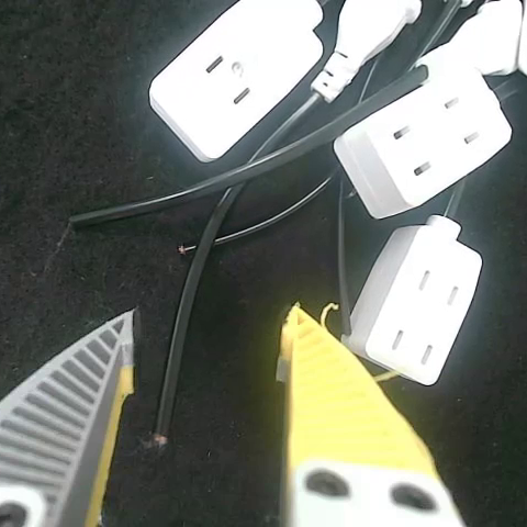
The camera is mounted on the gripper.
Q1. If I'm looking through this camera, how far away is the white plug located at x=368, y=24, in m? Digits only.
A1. 0.157

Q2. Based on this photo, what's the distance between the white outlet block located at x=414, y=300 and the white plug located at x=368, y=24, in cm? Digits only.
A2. 8.7

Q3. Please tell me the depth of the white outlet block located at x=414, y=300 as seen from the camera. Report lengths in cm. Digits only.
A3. 15.8

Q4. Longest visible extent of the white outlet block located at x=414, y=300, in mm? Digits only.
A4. 52

